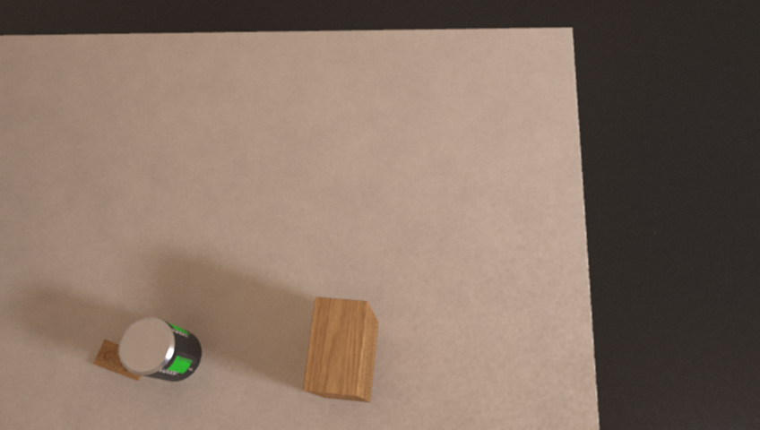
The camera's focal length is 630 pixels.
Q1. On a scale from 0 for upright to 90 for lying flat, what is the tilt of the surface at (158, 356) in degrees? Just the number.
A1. 90

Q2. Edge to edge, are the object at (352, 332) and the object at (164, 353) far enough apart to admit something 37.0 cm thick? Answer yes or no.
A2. no

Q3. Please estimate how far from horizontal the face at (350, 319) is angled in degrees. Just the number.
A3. 0

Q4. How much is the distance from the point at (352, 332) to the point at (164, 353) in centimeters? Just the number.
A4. 25.2

